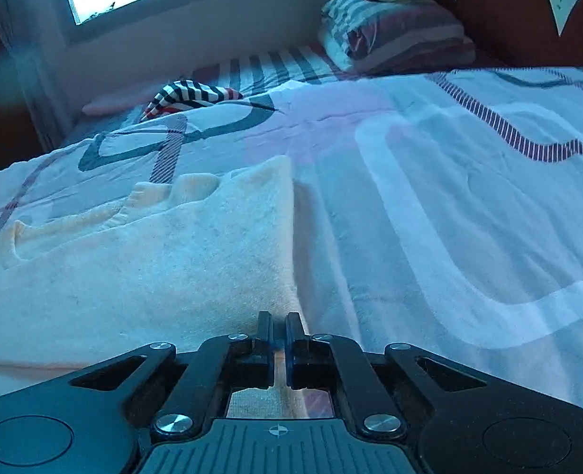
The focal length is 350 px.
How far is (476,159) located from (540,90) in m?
0.228

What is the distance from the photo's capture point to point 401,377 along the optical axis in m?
0.075

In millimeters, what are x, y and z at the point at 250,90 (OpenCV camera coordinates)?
(-151, -545, 1232)

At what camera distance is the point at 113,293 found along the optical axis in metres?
0.204

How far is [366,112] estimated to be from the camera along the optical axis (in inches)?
13.18

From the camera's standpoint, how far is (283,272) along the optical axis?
7.38 inches

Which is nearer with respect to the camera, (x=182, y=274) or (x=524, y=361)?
(x=524, y=361)

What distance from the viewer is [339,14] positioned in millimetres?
1281

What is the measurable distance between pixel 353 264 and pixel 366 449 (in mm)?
147

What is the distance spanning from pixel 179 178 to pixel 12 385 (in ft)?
0.682

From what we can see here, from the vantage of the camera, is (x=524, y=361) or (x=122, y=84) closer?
(x=524, y=361)

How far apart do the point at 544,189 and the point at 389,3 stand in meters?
1.207

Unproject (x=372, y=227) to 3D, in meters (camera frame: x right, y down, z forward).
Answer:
(0.050, -0.006, 0.213)

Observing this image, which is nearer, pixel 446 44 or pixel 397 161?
pixel 397 161

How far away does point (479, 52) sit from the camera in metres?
1.144

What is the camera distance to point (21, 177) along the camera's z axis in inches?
15.65

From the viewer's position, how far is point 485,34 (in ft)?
3.656
